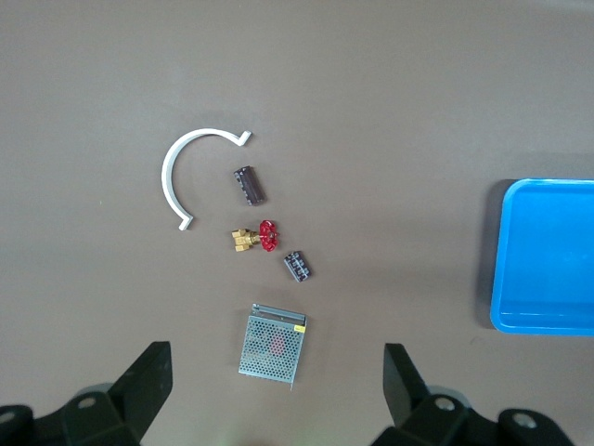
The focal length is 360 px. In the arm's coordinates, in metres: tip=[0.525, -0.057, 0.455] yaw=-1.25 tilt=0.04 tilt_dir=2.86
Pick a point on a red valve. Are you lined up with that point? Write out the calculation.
Red valve: at (269, 236)
Going straight down, the gripper lands at: (300, 230)
Offset right in the picture ≈ -0.049 m
Offset up in the picture ≈ -0.003 m
Picture right, in the arm's axes = (cos(yaw), sin(yaw)) = (cos(-1.25), sin(-1.25)) = (0.315, -0.949)
Picture up, in the arm's axes = (-sin(yaw), cos(yaw)) = (0.949, 0.315)
Move = offset right * picture right + offset up * picture up = -0.049 * (0.315, -0.949) + (-0.003) * (0.949, 0.315) = (-0.018, 0.046) m
New position = tip + move = (0.525, -0.057) + (-0.018, 0.046) = (0.507, -0.011) m
Length of the move = sqrt((-0.018)^2 + 0.046^2) = 0.049 m
Lined up (within 0.02 m)? 0.049 >= 0.02, so no
